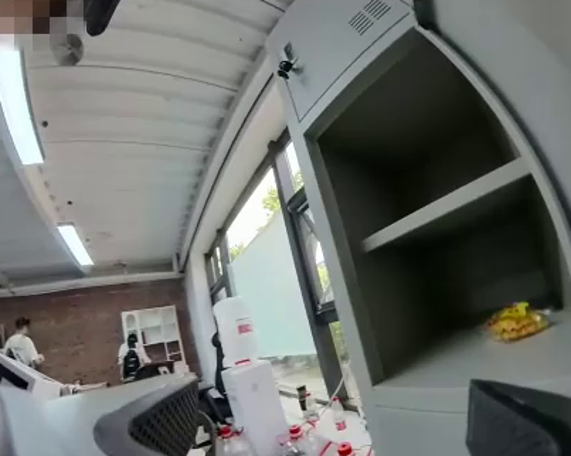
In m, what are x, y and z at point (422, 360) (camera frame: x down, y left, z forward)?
(0.197, -0.208, 0.241)

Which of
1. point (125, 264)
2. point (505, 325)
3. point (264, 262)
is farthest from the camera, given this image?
point (125, 264)

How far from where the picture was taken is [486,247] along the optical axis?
399 millimetres

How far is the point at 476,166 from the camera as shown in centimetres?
42.3

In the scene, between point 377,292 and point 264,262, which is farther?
point 264,262

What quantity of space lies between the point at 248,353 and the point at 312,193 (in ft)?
4.239

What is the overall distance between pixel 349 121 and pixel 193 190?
2.707 m

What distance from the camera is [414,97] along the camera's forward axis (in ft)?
1.042

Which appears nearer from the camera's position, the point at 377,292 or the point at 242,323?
the point at 377,292

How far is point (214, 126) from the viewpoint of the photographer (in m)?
2.017

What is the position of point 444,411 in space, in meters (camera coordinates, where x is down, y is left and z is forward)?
(0.187, -0.162, 0.131)

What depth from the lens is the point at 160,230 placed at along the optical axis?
128.36 inches

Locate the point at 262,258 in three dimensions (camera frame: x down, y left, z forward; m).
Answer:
(0.294, 0.227, 2.114)

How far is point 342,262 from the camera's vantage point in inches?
11.20

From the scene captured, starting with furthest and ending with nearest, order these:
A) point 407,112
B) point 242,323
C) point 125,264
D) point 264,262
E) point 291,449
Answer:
point 125,264 → point 264,262 → point 242,323 → point 291,449 → point 407,112

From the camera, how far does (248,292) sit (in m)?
2.396

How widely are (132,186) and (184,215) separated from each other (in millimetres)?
936

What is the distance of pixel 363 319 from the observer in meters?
0.253

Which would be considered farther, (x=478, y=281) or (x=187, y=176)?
(x=187, y=176)

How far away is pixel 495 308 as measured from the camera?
35.4 centimetres

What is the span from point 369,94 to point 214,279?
12.185ft

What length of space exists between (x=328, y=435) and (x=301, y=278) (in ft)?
3.154

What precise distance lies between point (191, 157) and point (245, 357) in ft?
6.616
